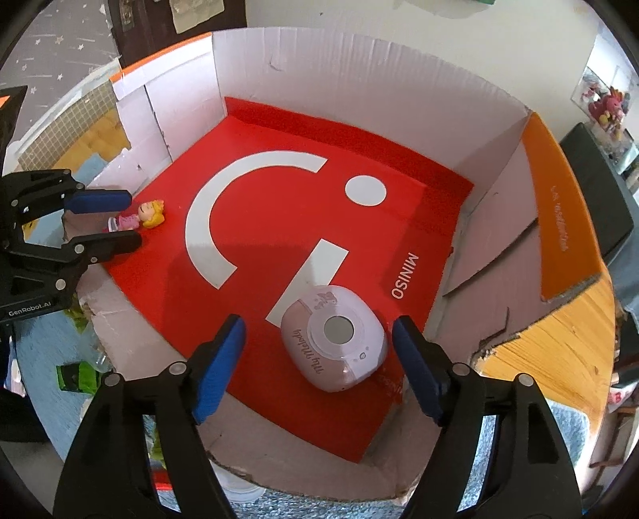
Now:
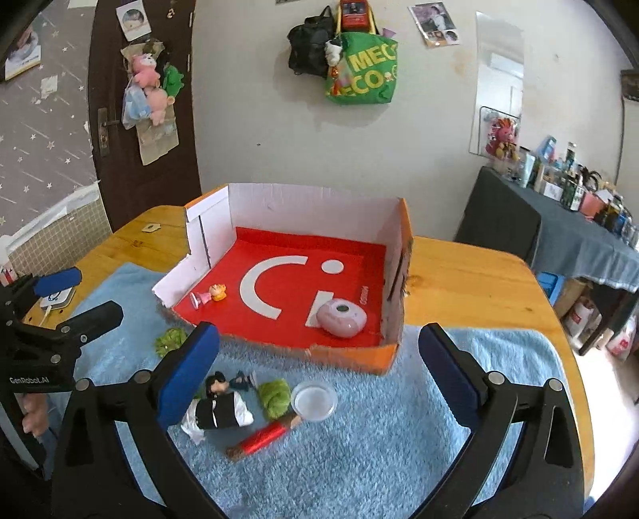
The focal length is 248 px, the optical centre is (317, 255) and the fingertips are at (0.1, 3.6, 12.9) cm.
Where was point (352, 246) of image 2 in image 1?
[413, 163]
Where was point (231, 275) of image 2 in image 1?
[190, 179]
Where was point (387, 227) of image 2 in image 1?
[487, 153]
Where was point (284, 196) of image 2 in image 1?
[299, 46]
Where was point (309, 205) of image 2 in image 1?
[345, 69]
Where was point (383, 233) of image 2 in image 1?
[476, 161]
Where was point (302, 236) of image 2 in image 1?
[328, 122]
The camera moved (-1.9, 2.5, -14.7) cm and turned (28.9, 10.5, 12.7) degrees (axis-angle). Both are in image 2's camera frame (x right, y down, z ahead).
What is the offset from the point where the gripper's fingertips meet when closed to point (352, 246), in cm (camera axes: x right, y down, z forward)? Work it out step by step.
Same point in image 1: (413, 163)
Lens distortion: too large to triangulate
Estimated depth ≈ 37.5 cm
Right of the camera = (x − centre x) × depth / focal length = (352 − 317) × 37.5 / 248 = 5.3 cm
Down from the camera = (y − centre y) × depth / focal length = (246 − 255) × 37.5 / 248 = -1.4 cm
From the fingertips = (right, down, depth) − fingertips = (5.3, -1.4, 37.5) − (0.1, 3.6, 12.9) = (5.2, -5.0, 24.6) cm
Would closing now pinch that exact spot? no
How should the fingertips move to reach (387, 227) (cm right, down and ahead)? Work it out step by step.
Same point in image 1: (487, 153)
Lens distortion: too large to triangulate
Estimated depth ≈ 34.5 cm
Right of the camera ≈ 10.0 cm
Down from the camera ≈ -4.0 cm
From the fingertips = (right, down, depth) − fingertips = (10.0, -4.0, 34.5) − (0.1, 3.6, 12.9) = (9.9, -7.6, 21.6) cm
Would closing now pinch that exact spot? no
